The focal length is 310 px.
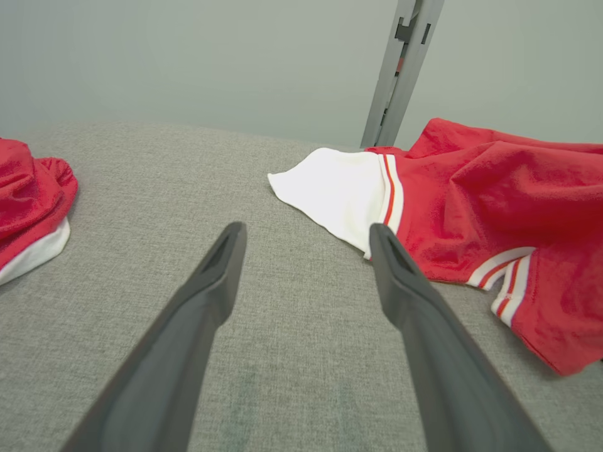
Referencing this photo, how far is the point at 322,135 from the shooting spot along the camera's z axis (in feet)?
2.19

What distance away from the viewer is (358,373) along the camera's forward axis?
0.537 feet

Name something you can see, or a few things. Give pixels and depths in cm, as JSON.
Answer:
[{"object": "grey post", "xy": [399, 69], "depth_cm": 59.3}]

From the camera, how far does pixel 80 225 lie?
215 millimetres

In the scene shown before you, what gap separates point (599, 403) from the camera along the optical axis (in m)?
0.17

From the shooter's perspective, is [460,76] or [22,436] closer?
[22,436]

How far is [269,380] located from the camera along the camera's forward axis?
0.16 metres

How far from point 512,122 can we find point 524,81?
86 mm

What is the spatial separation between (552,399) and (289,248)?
0.18m

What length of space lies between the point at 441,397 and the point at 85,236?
232 mm

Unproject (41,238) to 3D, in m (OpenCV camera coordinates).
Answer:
(-0.163, 0.008, 0.185)

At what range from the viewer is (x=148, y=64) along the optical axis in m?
0.57

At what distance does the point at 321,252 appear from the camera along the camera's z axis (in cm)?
22.4

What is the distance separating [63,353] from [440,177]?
0.28m

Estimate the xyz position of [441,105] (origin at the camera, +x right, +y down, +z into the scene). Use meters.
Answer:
(0.294, -0.252, 0.629)

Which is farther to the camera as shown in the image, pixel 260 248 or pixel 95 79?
pixel 95 79

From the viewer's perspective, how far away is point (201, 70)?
22.77 inches

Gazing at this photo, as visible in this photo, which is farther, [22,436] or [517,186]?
[517,186]
